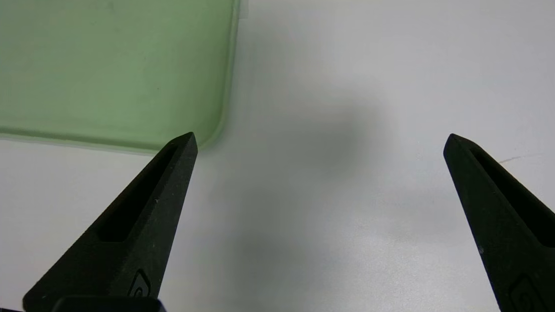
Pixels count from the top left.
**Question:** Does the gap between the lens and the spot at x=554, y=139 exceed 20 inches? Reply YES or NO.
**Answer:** NO

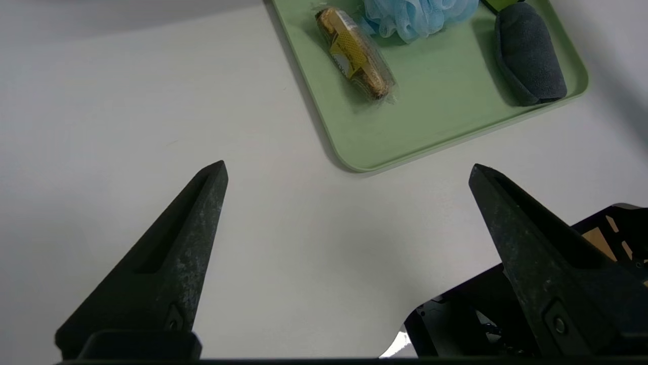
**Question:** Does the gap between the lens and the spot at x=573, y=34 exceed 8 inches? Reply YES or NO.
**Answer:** YES

